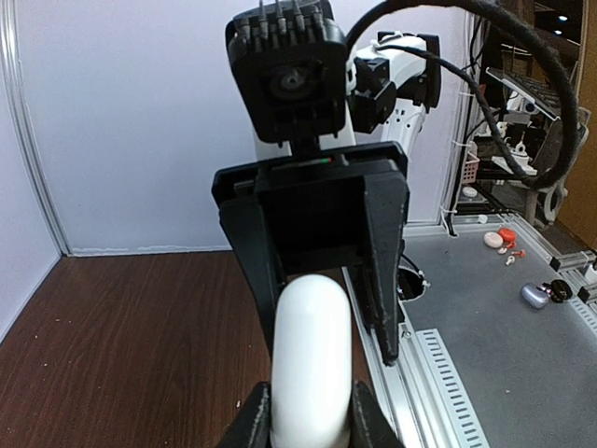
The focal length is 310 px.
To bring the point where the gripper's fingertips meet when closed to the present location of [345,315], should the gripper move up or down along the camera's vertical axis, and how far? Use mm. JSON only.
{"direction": "up", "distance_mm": 28}

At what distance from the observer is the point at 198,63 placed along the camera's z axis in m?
0.519

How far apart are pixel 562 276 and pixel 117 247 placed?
107.3 cm

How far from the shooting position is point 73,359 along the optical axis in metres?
0.399

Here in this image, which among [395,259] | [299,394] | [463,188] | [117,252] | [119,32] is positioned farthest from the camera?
[463,188]

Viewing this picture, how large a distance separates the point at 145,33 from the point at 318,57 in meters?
0.607

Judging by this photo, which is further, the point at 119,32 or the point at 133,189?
the point at 133,189

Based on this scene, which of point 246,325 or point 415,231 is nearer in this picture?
point 246,325

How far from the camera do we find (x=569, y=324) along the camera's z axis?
1.432 feet

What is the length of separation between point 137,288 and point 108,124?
1.166 feet

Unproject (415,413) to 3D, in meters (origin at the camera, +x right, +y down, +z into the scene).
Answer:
(0.143, 0.235, 0.349)

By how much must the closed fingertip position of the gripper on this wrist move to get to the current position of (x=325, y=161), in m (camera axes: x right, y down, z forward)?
(0.008, -0.089, 0.064)

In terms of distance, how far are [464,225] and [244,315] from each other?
579mm

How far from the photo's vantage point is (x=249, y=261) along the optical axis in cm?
12.9

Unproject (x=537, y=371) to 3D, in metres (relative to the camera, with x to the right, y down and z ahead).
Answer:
(0.363, 0.217, 0.368)

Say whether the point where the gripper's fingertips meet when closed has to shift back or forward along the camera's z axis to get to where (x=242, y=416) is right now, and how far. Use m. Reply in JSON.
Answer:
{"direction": "back", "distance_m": 0.022}

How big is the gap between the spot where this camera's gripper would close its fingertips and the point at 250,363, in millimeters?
372

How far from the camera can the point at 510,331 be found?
446 mm

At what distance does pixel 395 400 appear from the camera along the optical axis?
0.369m

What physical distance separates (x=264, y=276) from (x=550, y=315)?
605 mm

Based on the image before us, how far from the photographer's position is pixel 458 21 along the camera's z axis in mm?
489

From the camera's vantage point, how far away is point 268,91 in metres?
0.095

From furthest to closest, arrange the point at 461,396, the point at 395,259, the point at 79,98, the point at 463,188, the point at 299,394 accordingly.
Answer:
the point at 463,188, the point at 79,98, the point at 461,396, the point at 395,259, the point at 299,394

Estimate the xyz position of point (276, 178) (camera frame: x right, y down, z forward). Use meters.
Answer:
(-0.014, -0.026, 0.150)

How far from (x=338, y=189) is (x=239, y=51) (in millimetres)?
82

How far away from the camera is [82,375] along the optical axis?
37.7 centimetres

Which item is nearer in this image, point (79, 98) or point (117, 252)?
point (79, 98)
